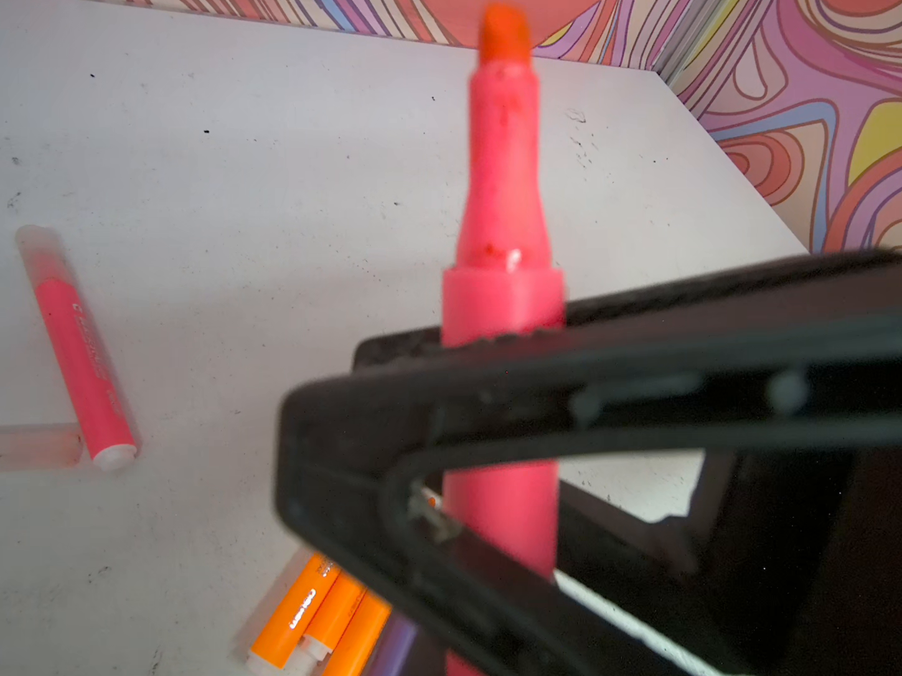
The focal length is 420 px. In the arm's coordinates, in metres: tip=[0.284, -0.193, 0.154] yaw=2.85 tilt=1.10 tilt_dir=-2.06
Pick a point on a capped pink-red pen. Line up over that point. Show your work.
Capped pink-red pen: at (78, 363)
Spot straight below the gripper: (387, 629)
Offset right in the picture ≈ -0.161 m
Offset up in the picture ≈ 0.100 m
Picture right, in the arm's axes = (cos(yaw), sin(yaw)) = (cos(2.85), sin(2.85)) = (-0.958, 0.287)
Picture up, in the arm's axes = (-sin(yaw), cos(yaw)) = (-0.287, -0.958)
Move = offset right × picture right + offset up × picture up = -0.161 × (-0.958, 0.287) + 0.100 × (-0.287, -0.958) = (0.126, -0.142) m
Target = tip + move = (0.284, -0.193) + (0.126, -0.142) = (0.410, -0.335) m
Distance to move = √(0.126² + (-0.142)²) = 0.190 m
Lined up before moving (within 0.02 m)? 0.190 ≥ 0.02, so no
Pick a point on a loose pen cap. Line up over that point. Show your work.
Loose pen cap: at (16, 450)
Spot straight below the gripper: (387, 629)
Offset right in the picture ≈ -0.170 m
Offset up in the picture ≈ 0.063 m
Picture right, in the arm's axes = (cos(yaw), sin(yaw)) = (cos(2.85), sin(2.85)) = (-0.958, 0.287)
Picture up, in the arm's axes = (-sin(yaw), cos(yaw)) = (-0.287, -0.958)
Move = offset right × picture right + offset up × picture up = -0.170 × (-0.958, 0.287) + 0.063 × (-0.287, -0.958) = (0.145, -0.109) m
Target = tip + move = (0.284, -0.193) + (0.145, -0.109) = (0.429, -0.302) m
Distance to move = √(0.145² + (-0.109)²) = 0.181 m
Lined up before moving (within 0.02 m)? 0.181 ≥ 0.02, so no
